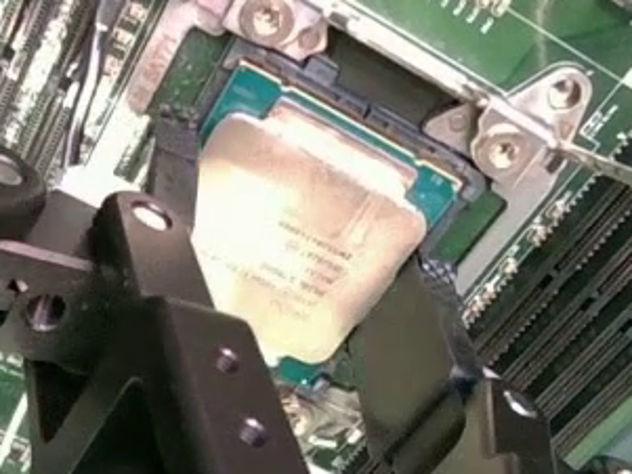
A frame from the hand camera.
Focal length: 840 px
[request] Estimate the extra distance from the camera to the surface at x=477, y=244 compared with the surface at x=101, y=47. [millimetres] Leave out the unit.
[reply] 23
[request] So how far away from us is the surface at x=185, y=248 in this picture, in millimetres? Leave out the unit.
[reply] 105
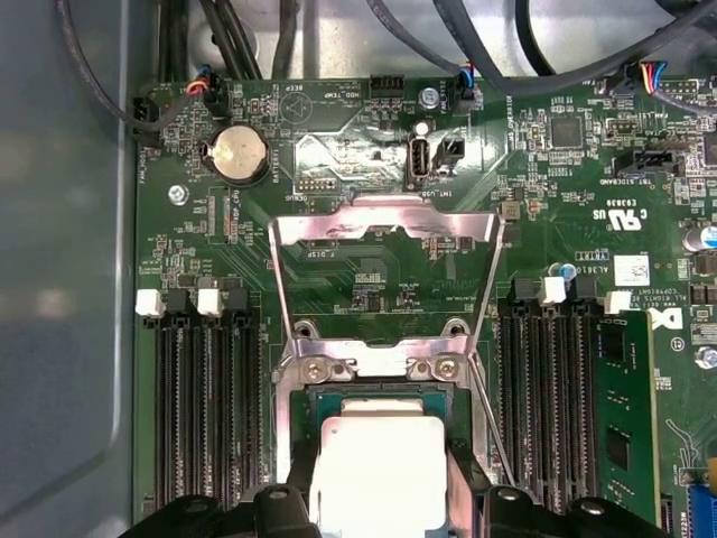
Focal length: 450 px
[request] So how far away from us is the surface at x=521, y=160 in this picture, in millimetres? Leave out the unit.
[reply] 167
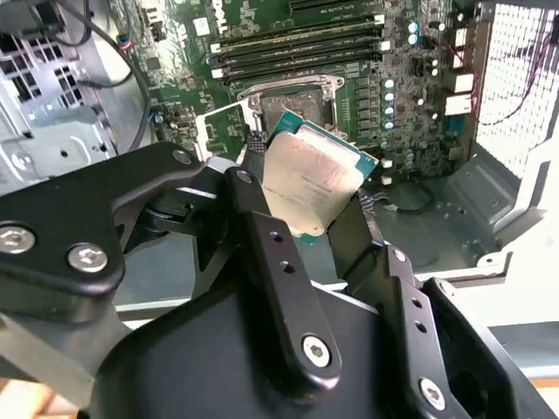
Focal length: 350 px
[request] So how far away from us is the surface at x=443, y=216 in this picture, in millimetres? Leave out the unit.
[reply] 324
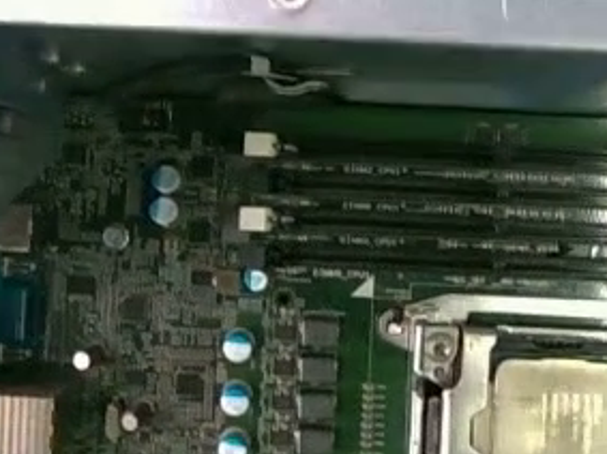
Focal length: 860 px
[request] So how far away from us is the surface at x=164, y=150 in this picture, in millimetres? Leave out the unit.
[reply] 245
